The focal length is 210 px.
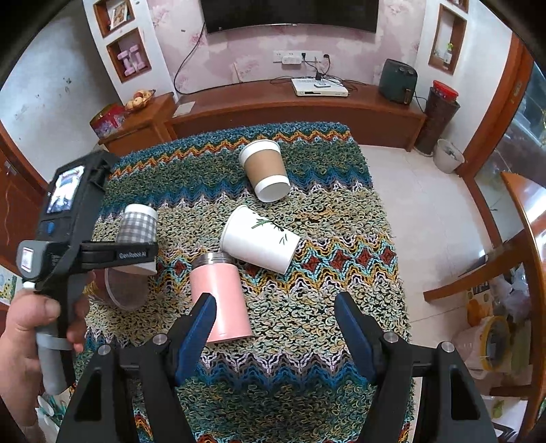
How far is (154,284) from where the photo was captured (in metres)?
0.288

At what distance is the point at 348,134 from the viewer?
0.411 metres

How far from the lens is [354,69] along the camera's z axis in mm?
1065

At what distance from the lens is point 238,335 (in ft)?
0.664

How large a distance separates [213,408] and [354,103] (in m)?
1.425

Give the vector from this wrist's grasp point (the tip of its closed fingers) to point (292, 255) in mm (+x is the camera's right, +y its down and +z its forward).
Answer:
(17, -20, 115)

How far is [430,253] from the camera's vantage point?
3.149ft

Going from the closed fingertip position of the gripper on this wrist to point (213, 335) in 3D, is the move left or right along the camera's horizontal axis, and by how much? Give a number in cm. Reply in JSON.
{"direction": "left", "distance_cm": 6.6}

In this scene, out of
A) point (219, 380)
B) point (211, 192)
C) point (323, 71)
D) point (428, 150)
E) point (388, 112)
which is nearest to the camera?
point (219, 380)

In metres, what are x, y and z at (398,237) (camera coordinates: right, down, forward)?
(0.666, -0.019, 1.020)

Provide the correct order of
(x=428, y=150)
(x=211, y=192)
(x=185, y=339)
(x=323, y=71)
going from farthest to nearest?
(x=428, y=150) > (x=323, y=71) > (x=211, y=192) > (x=185, y=339)

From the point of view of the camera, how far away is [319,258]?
0.288 meters

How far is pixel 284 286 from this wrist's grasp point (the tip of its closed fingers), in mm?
151

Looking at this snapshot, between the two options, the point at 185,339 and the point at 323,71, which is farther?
the point at 323,71

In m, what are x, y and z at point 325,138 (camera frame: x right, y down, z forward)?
(0.105, -0.219, 0.404)

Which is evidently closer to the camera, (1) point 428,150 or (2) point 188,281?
(2) point 188,281

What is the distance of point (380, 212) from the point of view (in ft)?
1.043

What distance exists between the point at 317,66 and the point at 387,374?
1643 millimetres

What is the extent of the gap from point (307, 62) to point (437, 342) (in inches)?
73.87

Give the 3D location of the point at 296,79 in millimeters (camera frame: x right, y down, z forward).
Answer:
(129, -1068, 1088)

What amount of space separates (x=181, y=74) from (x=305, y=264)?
1.618 meters

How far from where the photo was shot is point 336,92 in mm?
998

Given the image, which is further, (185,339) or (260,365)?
(260,365)

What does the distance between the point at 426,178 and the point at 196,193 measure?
1.518 metres

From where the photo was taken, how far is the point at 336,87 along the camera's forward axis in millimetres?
1010

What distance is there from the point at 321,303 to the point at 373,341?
0.634 feet

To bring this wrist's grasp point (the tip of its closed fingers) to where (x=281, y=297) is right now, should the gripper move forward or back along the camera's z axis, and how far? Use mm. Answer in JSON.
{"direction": "forward", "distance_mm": 141}
